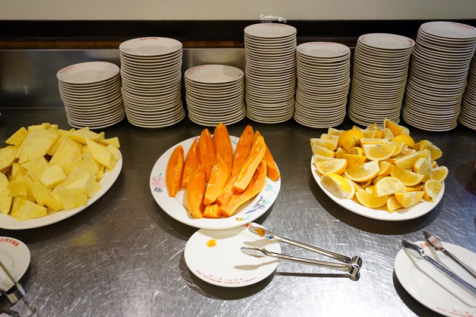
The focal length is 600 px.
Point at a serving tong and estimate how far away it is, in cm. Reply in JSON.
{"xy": [268, 235], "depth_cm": 118.9}
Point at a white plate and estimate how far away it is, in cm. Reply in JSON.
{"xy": [382, 210], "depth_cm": 126.5}
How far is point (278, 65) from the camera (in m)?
1.52
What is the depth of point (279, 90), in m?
1.56
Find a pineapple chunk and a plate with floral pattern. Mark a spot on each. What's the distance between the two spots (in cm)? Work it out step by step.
Pineapple chunk: at (36, 145), depth ≈ 134.2 cm
Plate with floral pattern: at (205, 223), depth ≈ 121.4 cm
Gap in the image plane ≈ 41.9 cm
Depth gap = 134.2 − 121.4 = 12.8 cm
Distance = √(gap in the image plane² + depth gap²) = √(41.9² + 12.8²) = 43.8 cm
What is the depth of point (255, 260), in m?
1.16
